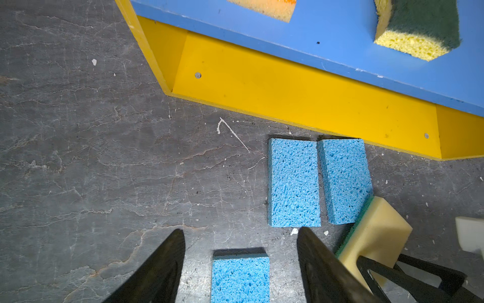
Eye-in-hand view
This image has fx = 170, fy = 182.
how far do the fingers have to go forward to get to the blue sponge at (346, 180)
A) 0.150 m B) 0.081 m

A

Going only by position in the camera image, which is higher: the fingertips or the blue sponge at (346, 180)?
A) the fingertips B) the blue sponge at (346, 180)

B

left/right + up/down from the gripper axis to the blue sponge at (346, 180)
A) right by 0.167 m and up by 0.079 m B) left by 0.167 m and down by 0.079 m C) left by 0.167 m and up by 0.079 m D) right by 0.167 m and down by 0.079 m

D

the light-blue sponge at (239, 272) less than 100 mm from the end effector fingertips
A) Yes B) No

B

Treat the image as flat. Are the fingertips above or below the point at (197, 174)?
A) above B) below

B

